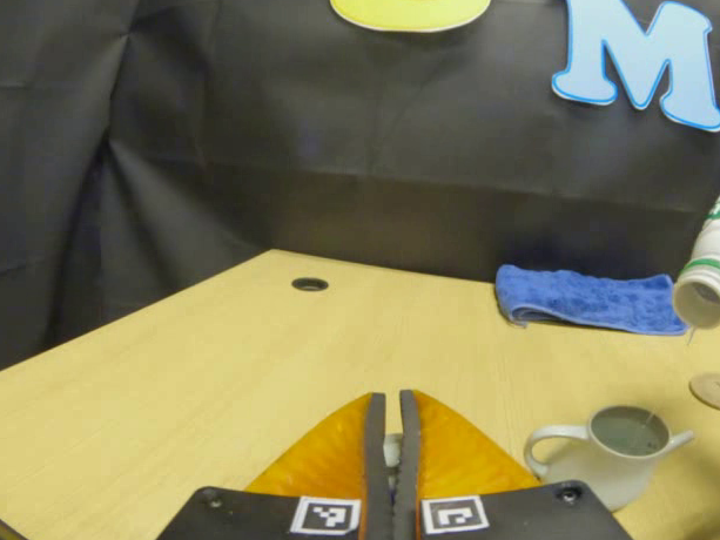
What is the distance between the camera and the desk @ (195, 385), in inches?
11.4
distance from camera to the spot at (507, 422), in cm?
27.6
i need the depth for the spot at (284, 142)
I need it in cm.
63.4
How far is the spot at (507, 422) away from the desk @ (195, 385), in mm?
268
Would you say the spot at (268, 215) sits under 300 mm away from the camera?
no
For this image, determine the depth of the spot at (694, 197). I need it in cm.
47.7
